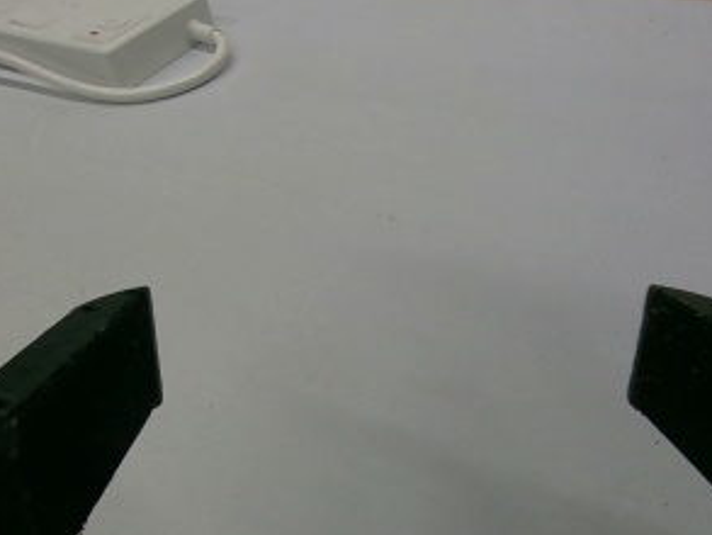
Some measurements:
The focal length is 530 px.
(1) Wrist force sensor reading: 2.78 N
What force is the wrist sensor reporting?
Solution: The wrist sensor is reporting 2.78 N.
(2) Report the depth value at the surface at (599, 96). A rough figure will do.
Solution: Roughly 252 mm.
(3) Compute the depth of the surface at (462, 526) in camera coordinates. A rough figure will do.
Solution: Roughly 128 mm.
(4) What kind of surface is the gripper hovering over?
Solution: A plain, pale grey-white flat surface.
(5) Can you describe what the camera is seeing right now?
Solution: The view looks down on a mostly empty, pale surface with a few small specks on it. A white plastic device with a thick white cord, which looks like a power strip, is partly visible in the upper left corner. Two dark gripper fingers reach in from the left and right sides, with nothing between them.
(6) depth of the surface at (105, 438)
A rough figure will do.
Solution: Roughly 75 mm.
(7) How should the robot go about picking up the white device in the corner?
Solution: Grip it by its solid plastic body rather than pulling on the cord, and unplug it first if it might be live.
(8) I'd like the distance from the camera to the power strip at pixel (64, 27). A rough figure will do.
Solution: Roughly 296 mm.
